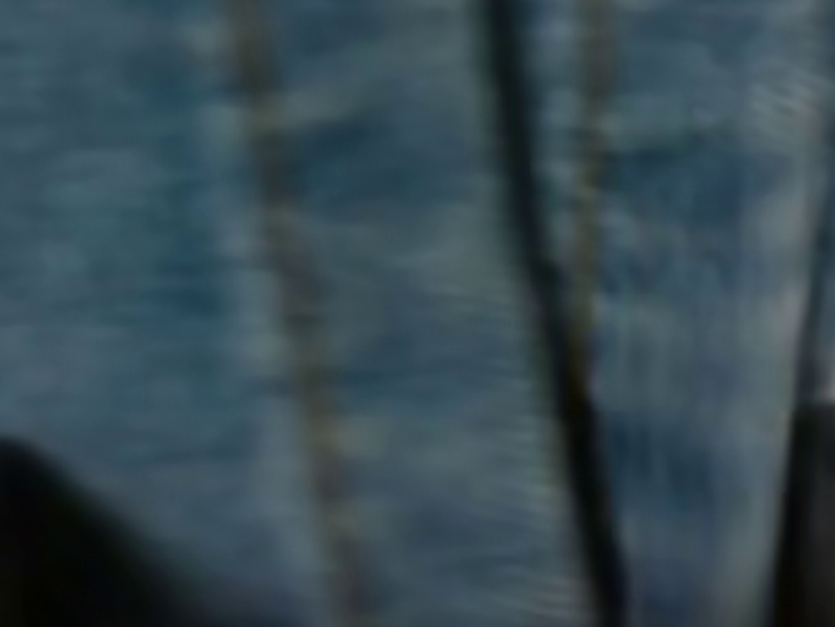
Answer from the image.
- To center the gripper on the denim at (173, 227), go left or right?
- left
